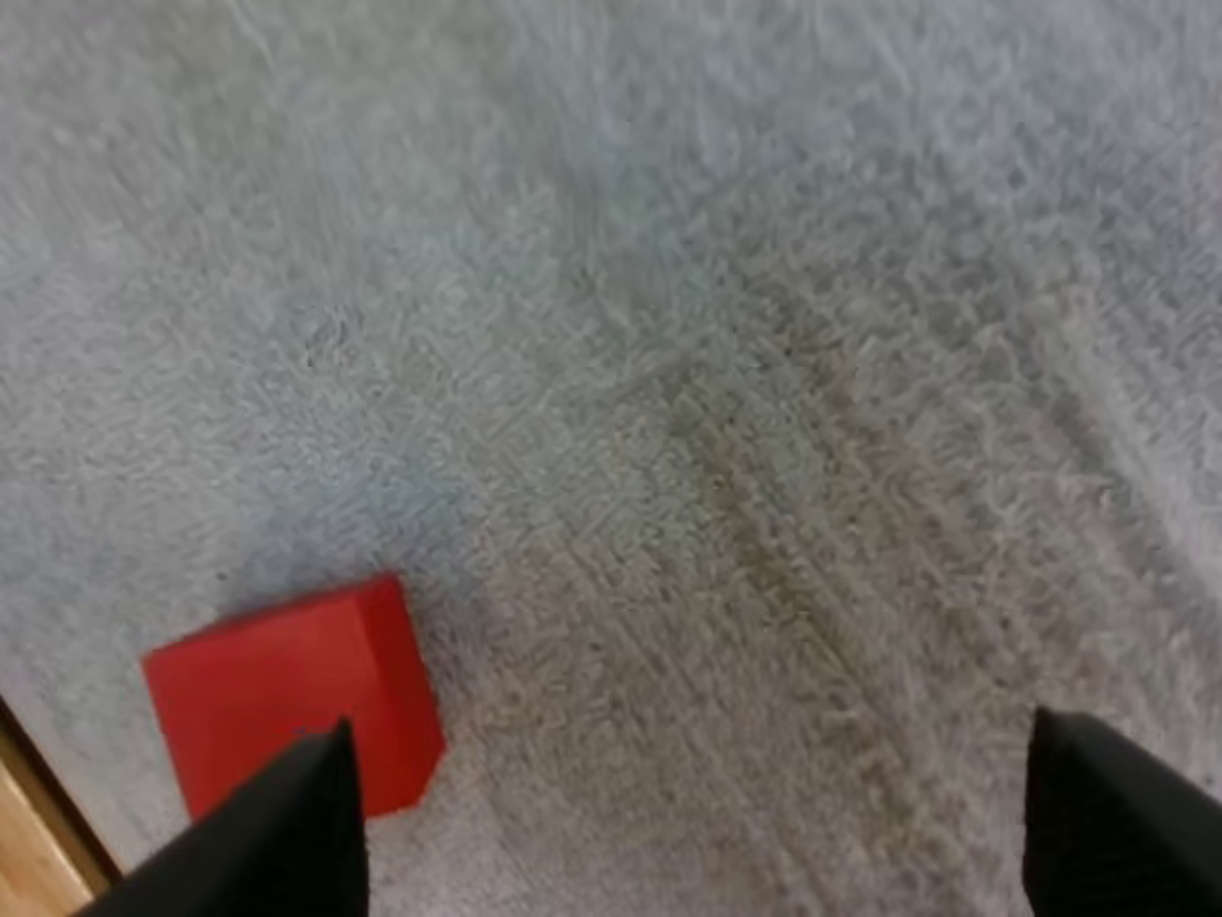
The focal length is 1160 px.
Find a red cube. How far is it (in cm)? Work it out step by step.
Pixel: (296, 698)
Edge pixels: (171, 755), (429, 680)
Span in the image = sqrt((429 - 171)^2 + (755 - 680)^2) = 269 px
True span ≈ 5.2 cm
Distance from the camera = focal length * true span / span in the image = 1160 * 5.2 / 269 = 22.4 cm
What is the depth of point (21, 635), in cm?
24.2
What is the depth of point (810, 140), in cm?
24.4
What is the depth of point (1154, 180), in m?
0.247
